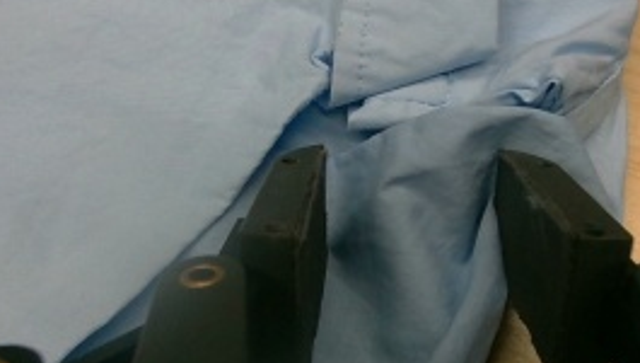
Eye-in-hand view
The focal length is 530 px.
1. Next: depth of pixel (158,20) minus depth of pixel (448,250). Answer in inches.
1.5 inches
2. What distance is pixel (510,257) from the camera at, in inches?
3.3 inches
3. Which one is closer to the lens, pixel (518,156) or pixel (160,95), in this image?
pixel (518,156)
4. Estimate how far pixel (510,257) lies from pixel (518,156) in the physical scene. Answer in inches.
0.7 inches
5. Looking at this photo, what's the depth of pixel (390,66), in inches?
4.3 inches
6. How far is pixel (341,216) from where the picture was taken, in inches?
3.8 inches
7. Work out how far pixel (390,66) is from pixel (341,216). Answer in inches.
1.4 inches
